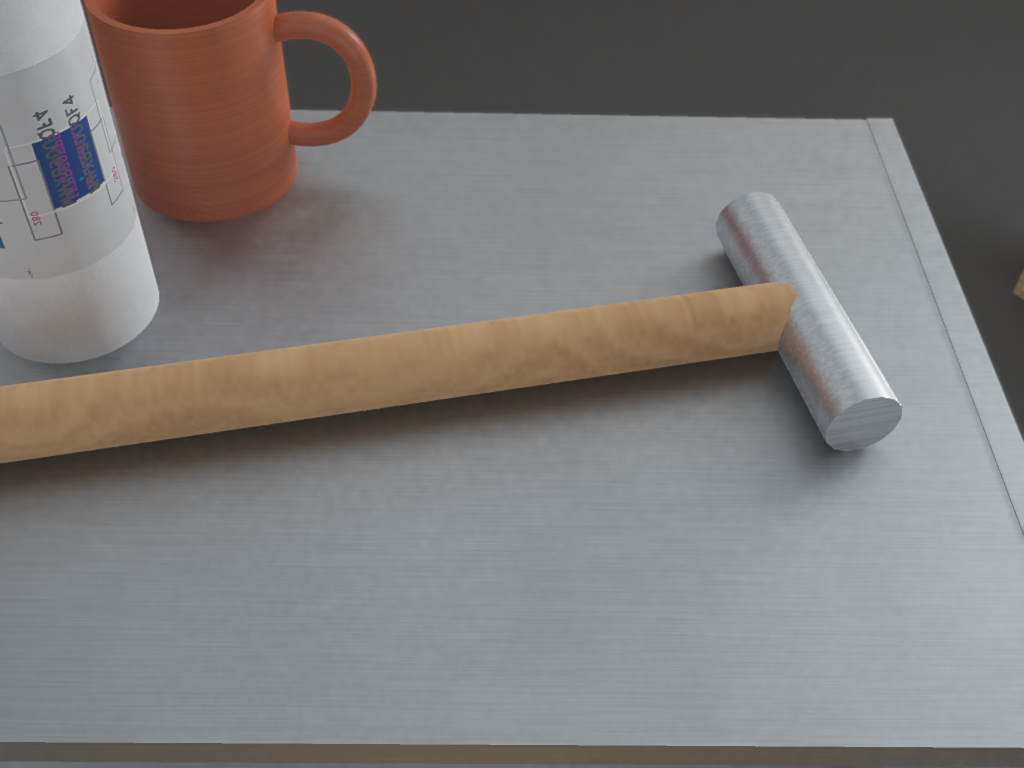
Question: How much distance separates the camera from the mug at (216,99)? Use m.
Answer: 0.428 metres

Question: What's the z-distance of the hammer at (491,359) from the camera? Use m.
Answer: 0.387 metres

Question: Could you work out the distance between the surface at (281,425) and the mug at (216,99)? Use m.
Answer: 0.129 metres

Question: In the actual world, the hammer at (491,359) is how far from the surface at (946,385)? Use m.
Answer: 0.166 metres

Question: what is distance of the surface at (92,767) to the camera
Use m.
Answer: 0.544 metres

Question: The surface at (899,350) is how far from the camera? Use m.
Answer: 0.425 metres

